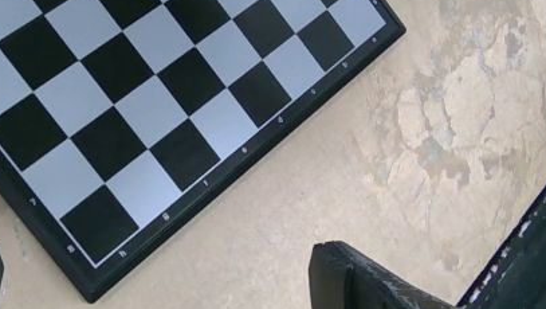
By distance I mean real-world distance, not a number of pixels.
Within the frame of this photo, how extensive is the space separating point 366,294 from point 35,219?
0.739 feet

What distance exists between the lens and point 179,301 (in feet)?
1.091

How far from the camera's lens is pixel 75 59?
0.311 m

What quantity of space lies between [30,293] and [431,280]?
0.871ft

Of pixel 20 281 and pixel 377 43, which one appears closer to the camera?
pixel 20 281

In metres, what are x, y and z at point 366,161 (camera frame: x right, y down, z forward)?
(0.062, 0.005, 0.406)

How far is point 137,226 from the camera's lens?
12.30 inches

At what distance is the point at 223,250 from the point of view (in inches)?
13.77

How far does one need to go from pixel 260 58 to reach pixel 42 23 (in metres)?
0.133

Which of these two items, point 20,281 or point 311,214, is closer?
point 20,281

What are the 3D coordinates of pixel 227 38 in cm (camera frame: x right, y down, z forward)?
(-2.9, -7.1, 35.6)

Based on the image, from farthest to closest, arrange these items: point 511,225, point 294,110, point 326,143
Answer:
point 511,225 → point 326,143 → point 294,110

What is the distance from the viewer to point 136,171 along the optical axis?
12.48 inches

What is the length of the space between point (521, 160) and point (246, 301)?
250mm

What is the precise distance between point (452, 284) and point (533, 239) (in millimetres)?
81

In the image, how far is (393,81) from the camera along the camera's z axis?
1.403 feet

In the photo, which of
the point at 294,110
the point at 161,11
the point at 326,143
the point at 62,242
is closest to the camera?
the point at 62,242

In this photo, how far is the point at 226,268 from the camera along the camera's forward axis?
1.145ft

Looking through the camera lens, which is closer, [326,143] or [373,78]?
[326,143]

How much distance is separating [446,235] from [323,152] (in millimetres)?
110

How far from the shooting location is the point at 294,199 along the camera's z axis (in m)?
0.377

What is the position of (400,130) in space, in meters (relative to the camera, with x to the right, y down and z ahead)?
(0.088, -0.016, 0.423)

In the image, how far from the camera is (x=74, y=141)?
30.4 centimetres
